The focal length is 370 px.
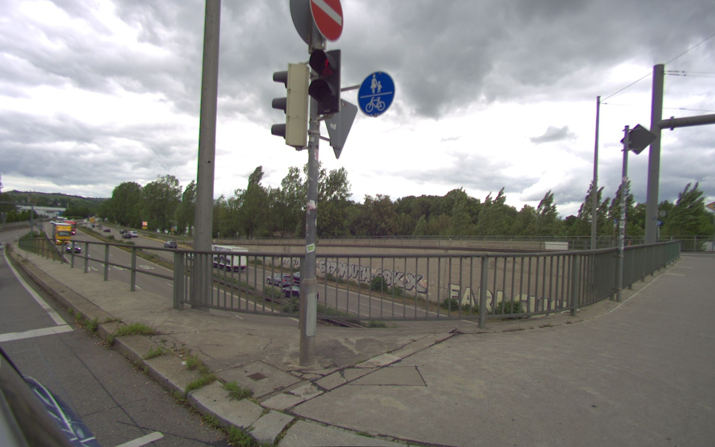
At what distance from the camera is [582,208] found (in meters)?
44.7

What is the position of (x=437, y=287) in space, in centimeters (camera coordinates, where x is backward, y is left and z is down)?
(-3838, -878, 652)

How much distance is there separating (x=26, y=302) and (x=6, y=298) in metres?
1.15

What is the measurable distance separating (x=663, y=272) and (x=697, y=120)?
5.99m

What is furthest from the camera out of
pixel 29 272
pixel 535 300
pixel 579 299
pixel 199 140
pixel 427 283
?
pixel 427 283

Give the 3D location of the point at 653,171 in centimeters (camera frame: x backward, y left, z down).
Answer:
(-1450, -1177, -192)

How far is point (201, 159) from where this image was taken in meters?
6.57

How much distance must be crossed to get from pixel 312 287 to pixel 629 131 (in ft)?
135

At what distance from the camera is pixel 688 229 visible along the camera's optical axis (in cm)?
3283

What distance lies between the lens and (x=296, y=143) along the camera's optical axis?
3.90 metres

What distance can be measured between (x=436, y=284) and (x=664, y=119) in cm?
2638

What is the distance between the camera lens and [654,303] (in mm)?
6716

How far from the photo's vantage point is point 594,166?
28.4 metres

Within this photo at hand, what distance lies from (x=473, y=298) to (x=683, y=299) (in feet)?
95.7

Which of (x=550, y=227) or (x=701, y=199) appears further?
(x=550, y=227)

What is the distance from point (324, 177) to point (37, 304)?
235 ft

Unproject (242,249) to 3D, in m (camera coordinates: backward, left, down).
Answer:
(-5.38, 1.58, 0.38)

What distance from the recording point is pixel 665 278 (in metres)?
10.9

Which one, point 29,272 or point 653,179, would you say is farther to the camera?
point 653,179

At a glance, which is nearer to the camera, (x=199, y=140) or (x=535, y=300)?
(x=199, y=140)

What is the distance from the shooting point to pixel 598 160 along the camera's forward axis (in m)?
28.4

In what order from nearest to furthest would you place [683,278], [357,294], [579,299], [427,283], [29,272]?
[683,278], [29,272], [579,299], [427,283], [357,294]

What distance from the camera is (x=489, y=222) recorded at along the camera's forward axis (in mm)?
53137
